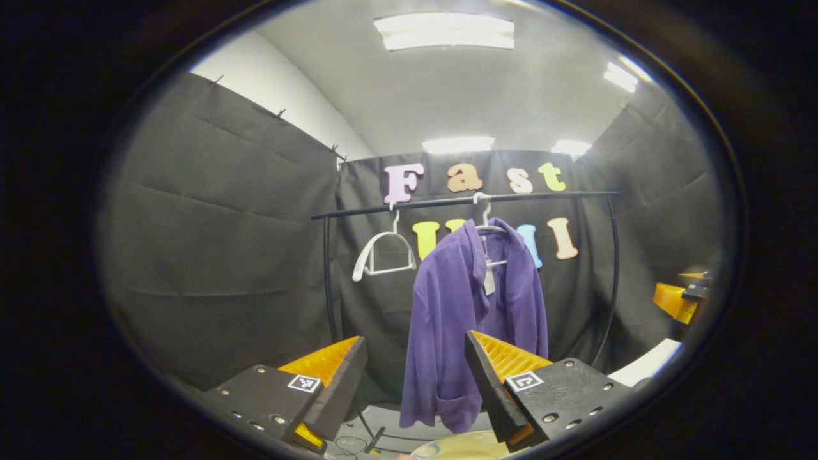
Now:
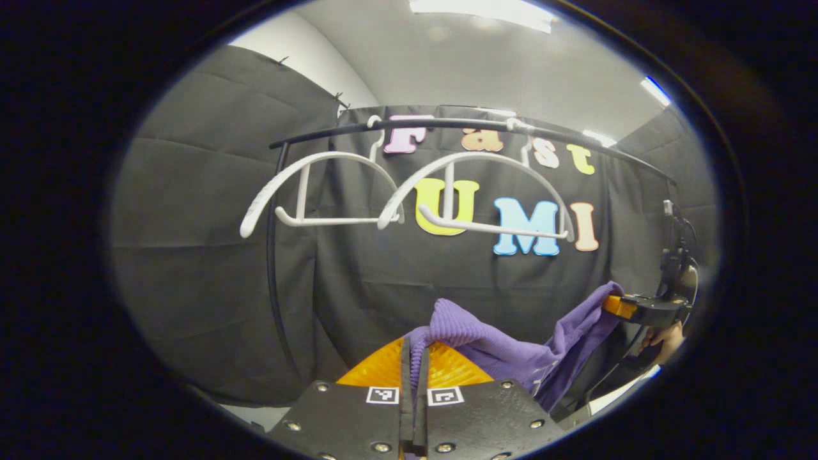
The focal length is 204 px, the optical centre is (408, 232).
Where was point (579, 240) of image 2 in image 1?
[559, 250]
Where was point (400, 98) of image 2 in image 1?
[387, 143]
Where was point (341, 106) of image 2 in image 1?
[339, 158]
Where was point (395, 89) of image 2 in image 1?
[380, 130]
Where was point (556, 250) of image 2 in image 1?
[539, 263]
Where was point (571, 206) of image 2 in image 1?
[547, 223]
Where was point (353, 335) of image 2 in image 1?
[381, 356]
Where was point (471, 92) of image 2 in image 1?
[449, 126]
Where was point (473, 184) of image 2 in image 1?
[462, 221]
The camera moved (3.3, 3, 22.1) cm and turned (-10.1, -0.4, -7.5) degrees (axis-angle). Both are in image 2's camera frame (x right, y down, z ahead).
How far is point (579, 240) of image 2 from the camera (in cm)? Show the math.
In image 1: (559, 250)
Lens distortion: too large to triangulate
Depth ≈ 72.8 cm
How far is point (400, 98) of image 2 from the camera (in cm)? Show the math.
In image 1: (387, 143)
Lens distortion: too large to triangulate
Depth ≈ 233.2 cm
